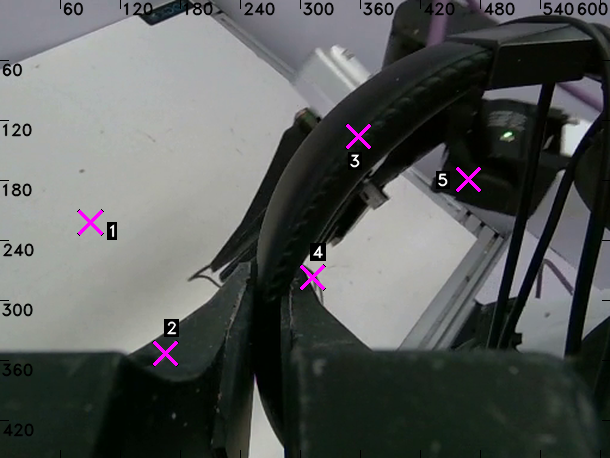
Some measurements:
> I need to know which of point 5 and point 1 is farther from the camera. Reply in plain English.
Point 1.
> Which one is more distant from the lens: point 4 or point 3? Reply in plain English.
Point 4.
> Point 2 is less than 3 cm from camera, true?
No
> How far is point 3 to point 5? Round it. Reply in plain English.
That's roughly 25 cm.
